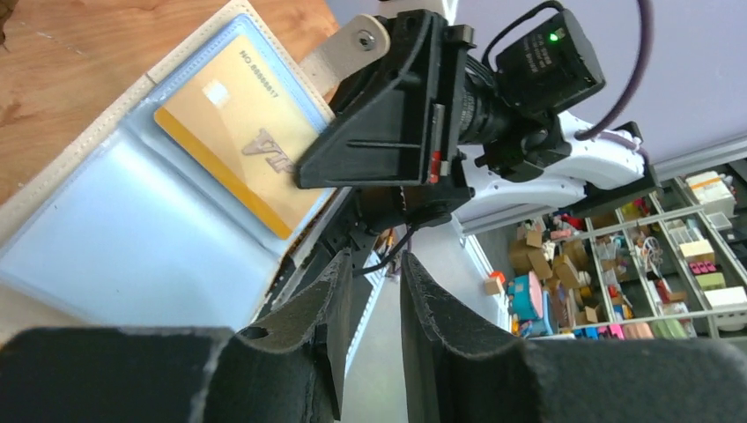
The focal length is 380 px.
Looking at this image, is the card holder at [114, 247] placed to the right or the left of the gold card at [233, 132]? left
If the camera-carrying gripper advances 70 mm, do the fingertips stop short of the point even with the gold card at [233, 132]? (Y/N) N.
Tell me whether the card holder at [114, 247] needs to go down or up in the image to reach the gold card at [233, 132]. up
